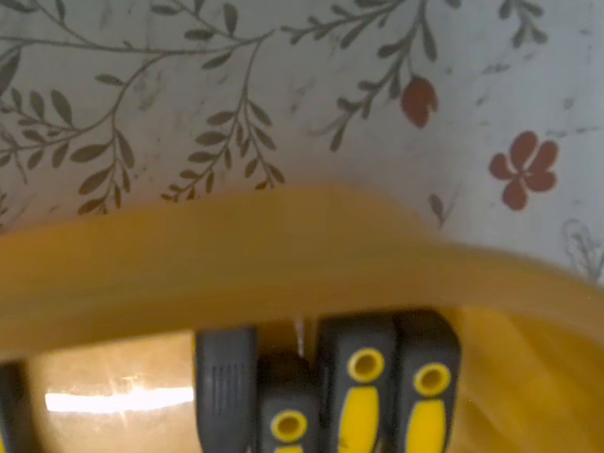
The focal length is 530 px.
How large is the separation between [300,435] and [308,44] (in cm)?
8.6

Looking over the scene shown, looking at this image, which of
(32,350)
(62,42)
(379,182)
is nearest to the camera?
(32,350)

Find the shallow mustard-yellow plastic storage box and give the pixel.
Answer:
(198,260)

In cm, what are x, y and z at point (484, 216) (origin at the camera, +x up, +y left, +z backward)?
(0.3, -4.3, -14.2)

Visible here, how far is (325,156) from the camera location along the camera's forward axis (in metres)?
0.128

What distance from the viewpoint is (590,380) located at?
0.101m

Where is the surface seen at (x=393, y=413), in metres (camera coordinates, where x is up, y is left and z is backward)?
(-0.042, -0.021, -0.140)

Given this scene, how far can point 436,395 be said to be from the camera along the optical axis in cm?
13.7

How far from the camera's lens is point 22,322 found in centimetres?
5.8

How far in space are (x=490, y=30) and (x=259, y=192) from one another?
0.061 meters

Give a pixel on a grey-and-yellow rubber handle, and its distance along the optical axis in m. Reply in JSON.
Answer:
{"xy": [225, 423], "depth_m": 0.123}

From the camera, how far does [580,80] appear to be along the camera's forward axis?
0.135m

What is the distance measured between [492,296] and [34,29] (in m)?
0.100

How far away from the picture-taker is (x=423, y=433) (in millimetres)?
141

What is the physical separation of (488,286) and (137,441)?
11.2 centimetres

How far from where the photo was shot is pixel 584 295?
7.1 centimetres

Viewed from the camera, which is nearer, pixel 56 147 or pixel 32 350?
pixel 32 350

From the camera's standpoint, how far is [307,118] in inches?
4.88

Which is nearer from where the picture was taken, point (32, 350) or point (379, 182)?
point (32, 350)
